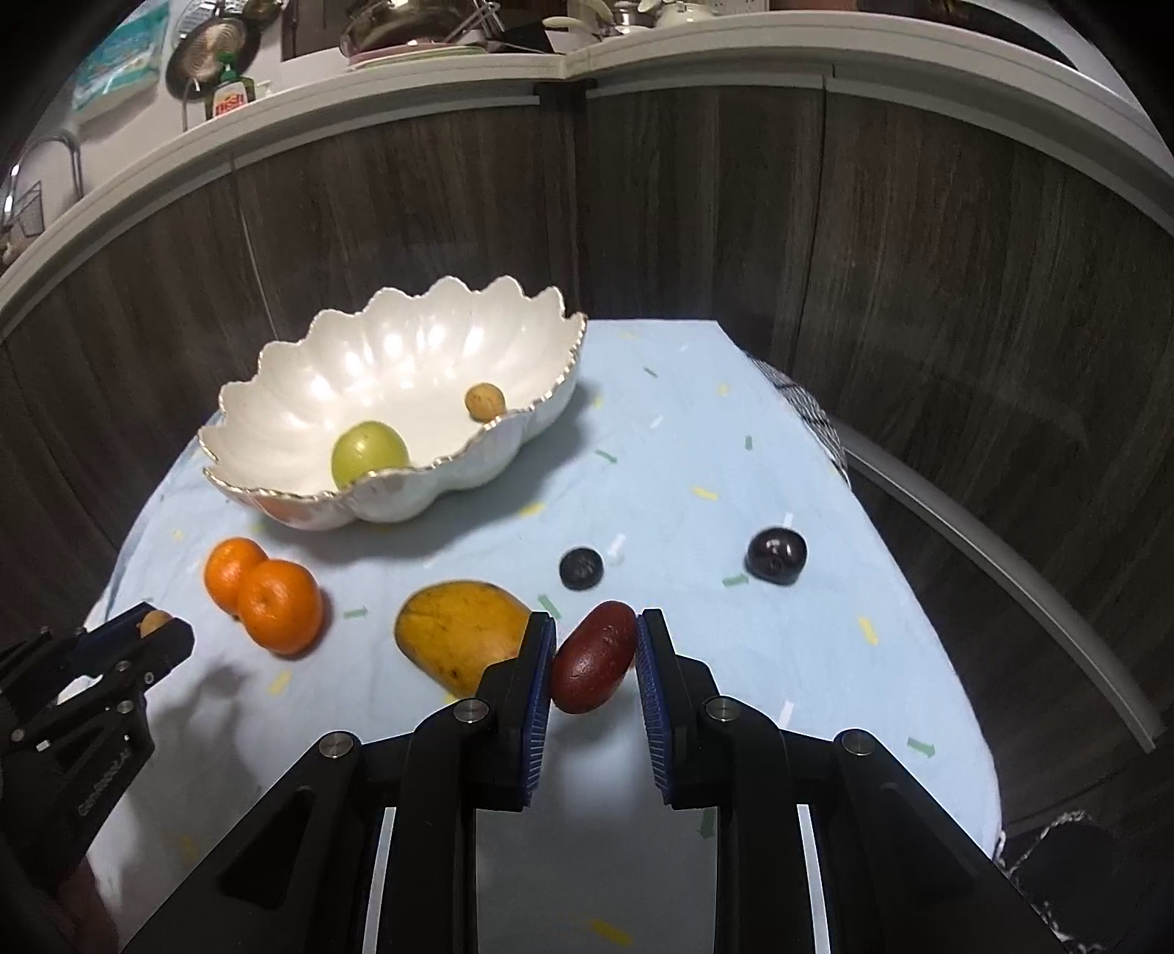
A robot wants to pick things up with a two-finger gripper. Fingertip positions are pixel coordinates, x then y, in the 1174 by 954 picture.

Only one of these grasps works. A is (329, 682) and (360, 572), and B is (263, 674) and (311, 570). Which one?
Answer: B

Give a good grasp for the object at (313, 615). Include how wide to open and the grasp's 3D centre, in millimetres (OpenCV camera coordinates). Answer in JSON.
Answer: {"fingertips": [[251, 665], [334, 574]], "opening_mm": 70, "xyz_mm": [-155, 58, 190]}

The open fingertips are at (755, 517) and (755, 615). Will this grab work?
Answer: Yes

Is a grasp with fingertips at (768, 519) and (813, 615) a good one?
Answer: Yes

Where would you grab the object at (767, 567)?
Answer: [[773, 613], [780, 523]]

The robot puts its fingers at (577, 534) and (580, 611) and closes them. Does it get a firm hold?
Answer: Yes

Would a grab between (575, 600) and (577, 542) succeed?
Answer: Yes

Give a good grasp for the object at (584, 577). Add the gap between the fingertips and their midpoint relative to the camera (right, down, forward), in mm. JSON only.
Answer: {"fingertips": [[577, 622], [580, 526]], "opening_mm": 58, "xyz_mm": [-7, 31, 217]}

